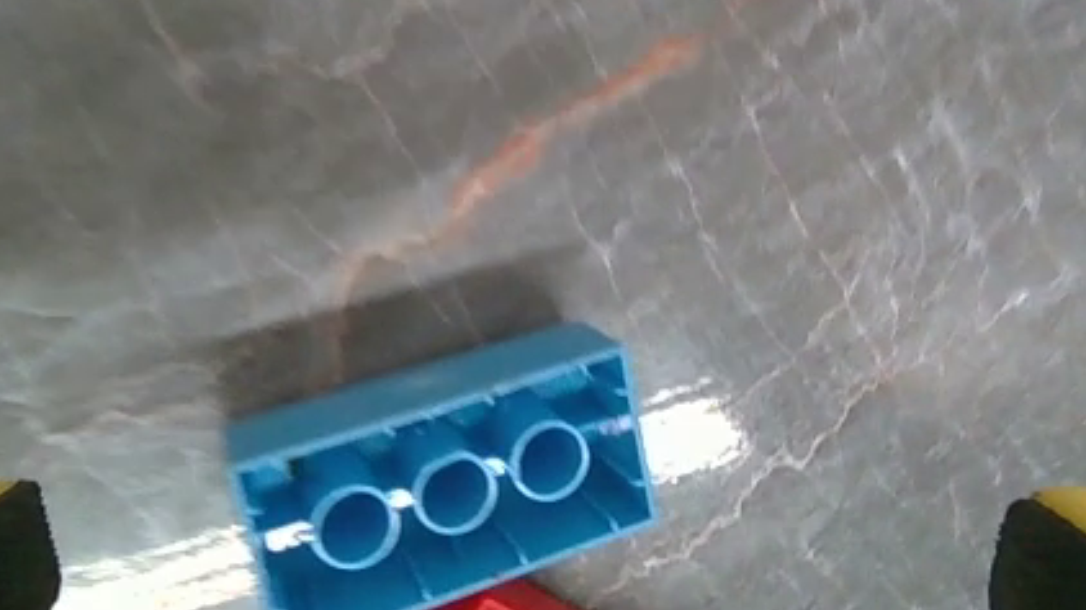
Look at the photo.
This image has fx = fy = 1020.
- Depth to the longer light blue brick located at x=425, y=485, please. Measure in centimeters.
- 16.0 centimeters
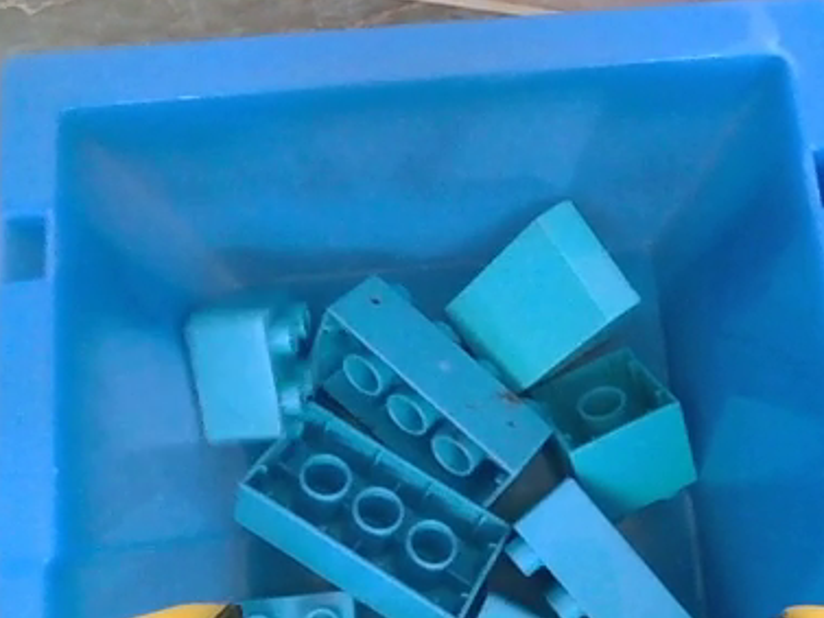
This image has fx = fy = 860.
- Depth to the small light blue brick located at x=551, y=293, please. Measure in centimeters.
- 21.1 centimeters
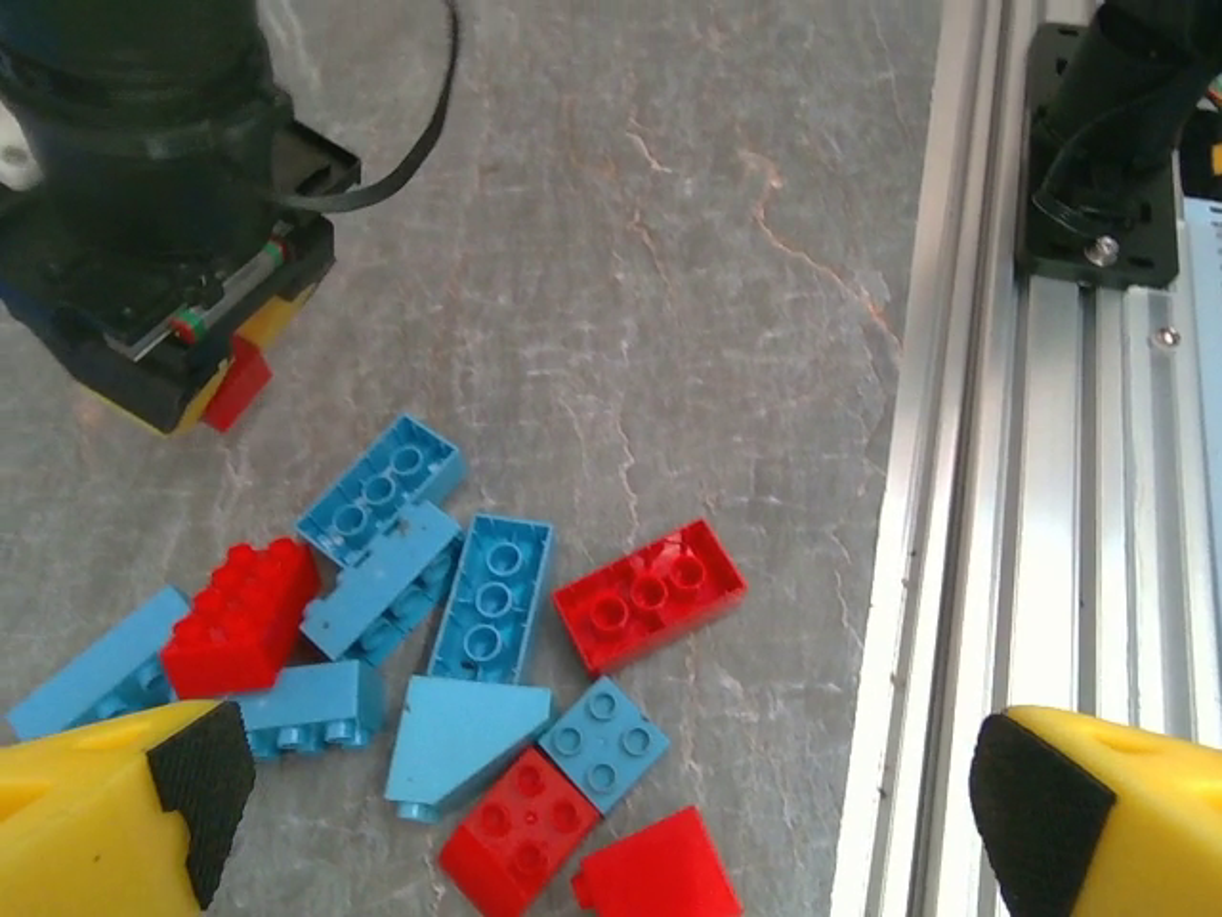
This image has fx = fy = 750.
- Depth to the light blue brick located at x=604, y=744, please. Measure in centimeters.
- 24.8 centimeters
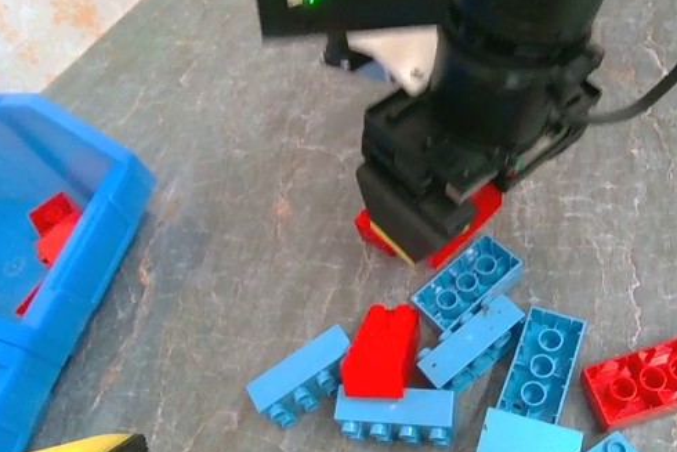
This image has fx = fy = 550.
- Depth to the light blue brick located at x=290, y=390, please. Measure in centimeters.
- 30.2 centimeters
